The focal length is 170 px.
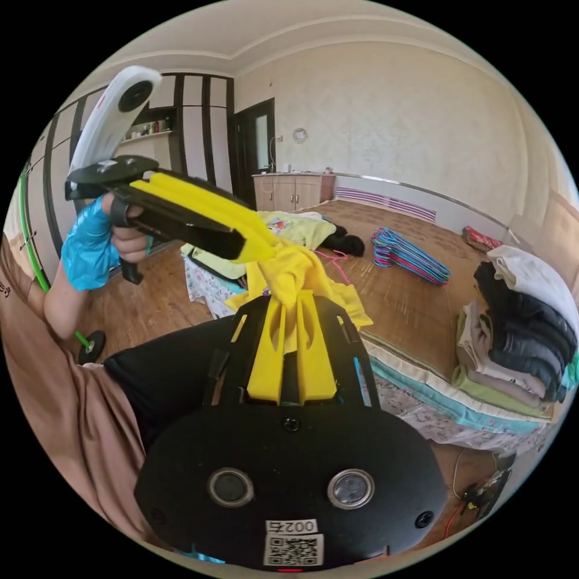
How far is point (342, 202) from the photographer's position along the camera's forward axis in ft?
6.292

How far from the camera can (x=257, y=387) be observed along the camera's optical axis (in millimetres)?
61

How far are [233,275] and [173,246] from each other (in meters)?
2.681

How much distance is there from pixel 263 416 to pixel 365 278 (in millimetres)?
629

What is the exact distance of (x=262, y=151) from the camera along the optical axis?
240.3cm

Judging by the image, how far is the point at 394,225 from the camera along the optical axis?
4.060 feet

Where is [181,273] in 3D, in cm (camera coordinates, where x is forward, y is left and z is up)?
(175.8, 130.4, 23.3)

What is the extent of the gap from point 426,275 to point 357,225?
2.382ft

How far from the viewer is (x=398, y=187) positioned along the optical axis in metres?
1.597

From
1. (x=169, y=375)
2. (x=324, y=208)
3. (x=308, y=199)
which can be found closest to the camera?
(x=169, y=375)

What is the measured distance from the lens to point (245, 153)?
8.536 feet

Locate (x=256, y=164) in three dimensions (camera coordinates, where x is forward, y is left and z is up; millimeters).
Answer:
(2638, 678, 2424)

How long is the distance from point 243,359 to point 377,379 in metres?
0.434

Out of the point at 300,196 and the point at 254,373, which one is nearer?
the point at 254,373

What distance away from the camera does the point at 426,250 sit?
0.875 meters

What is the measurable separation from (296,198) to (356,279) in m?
1.946

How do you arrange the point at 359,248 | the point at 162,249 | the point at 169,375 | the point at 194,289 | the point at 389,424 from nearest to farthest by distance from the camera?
the point at 389,424 → the point at 169,375 → the point at 359,248 → the point at 194,289 → the point at 162,249

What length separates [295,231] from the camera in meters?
0.805

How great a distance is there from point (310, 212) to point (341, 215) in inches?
21.21

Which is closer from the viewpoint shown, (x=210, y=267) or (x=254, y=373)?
(x=254, y=373)

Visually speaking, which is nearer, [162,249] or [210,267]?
[210,267]

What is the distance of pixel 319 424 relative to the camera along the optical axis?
1.74 inches

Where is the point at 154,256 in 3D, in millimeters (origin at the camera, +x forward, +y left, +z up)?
(2209, 2269, 611)
